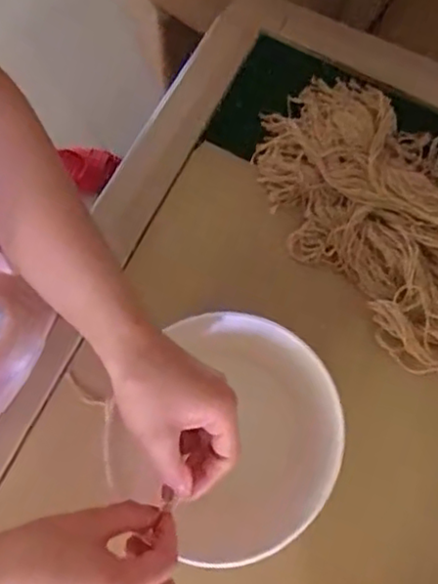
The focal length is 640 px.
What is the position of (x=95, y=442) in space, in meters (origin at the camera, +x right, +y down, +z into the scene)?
(-0.116, 0.141, 0.623)

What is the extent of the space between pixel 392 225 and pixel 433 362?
0.126m

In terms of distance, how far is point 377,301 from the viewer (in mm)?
564

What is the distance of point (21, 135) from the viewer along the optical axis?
403 mm

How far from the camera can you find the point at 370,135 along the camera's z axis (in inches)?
22.54

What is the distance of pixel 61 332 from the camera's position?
0.605 metres

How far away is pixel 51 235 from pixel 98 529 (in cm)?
17.8

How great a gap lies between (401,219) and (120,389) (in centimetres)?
30.6

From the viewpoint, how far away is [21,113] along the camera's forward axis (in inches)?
15.97

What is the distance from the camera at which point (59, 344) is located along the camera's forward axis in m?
0.607

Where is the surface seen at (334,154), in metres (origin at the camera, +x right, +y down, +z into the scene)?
(0.108, -0.128, 0.589)

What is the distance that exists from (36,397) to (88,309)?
23.2 centimetres

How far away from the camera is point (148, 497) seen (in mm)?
435

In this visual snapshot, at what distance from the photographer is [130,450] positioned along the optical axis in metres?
0.420

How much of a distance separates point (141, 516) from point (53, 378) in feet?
0.688

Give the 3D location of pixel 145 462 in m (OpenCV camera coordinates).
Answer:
(-0.047, 0.108, 0.422)

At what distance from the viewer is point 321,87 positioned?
2.100 feet

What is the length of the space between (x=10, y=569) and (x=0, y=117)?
0.859 ft
